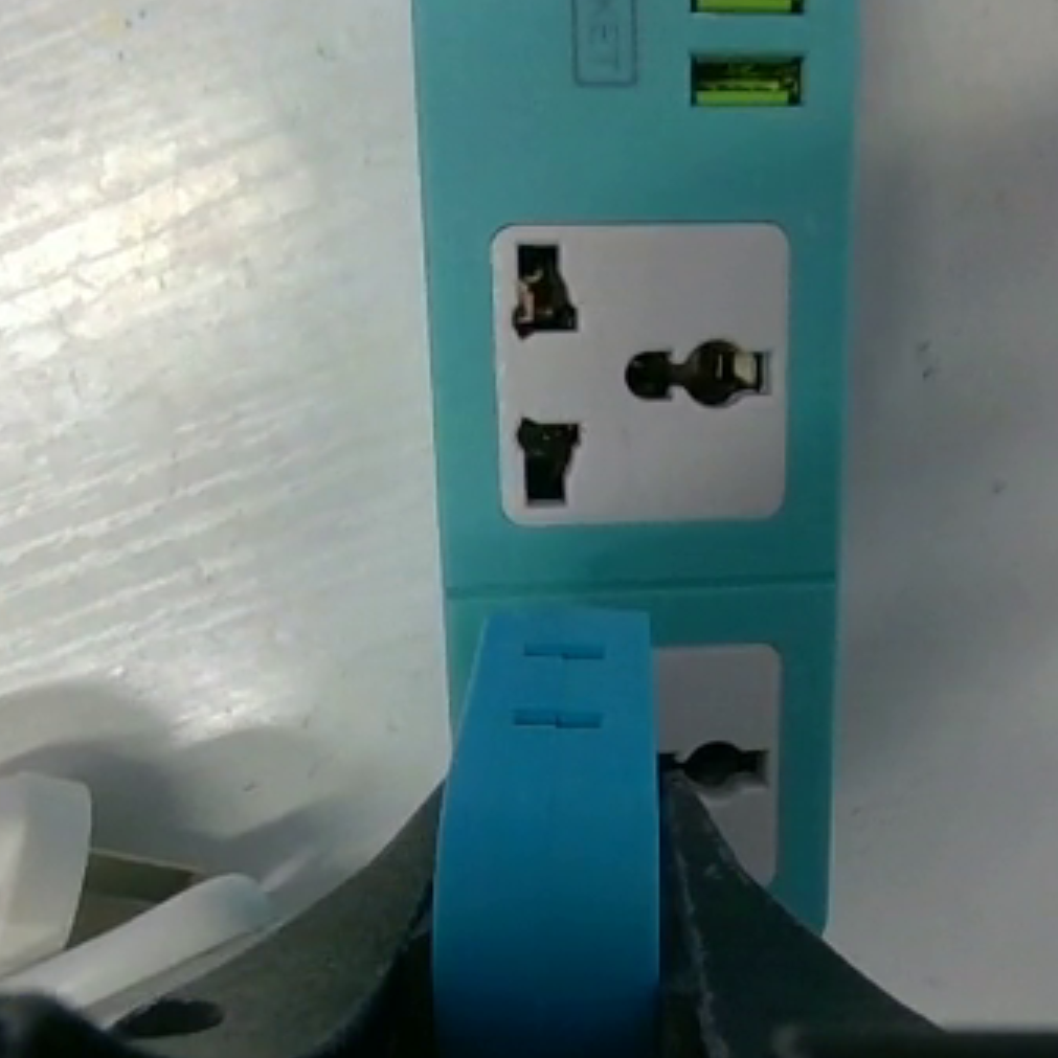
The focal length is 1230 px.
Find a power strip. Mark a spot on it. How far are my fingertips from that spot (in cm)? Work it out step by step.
Where the fingertips would meet: at (580, 795), depth ≈ 14.9 cm
Power strip: at (638, 51), depth ≈ 13.3 cm
Ahead = object depth − fingertip depth = 13.3 − 14.9 = -1.6 cm
Right of the fingertips ≈ 0.7 cm
Down from the fingertips ≈ -8.2 cm
Distance = √(ahead² + right² + down²) = √((-1.6)² + 0.7² + (-8.2)²) = 8.4 cm
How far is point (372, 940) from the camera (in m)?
0.091
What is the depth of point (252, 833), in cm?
18.3
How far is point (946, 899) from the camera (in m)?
0.199
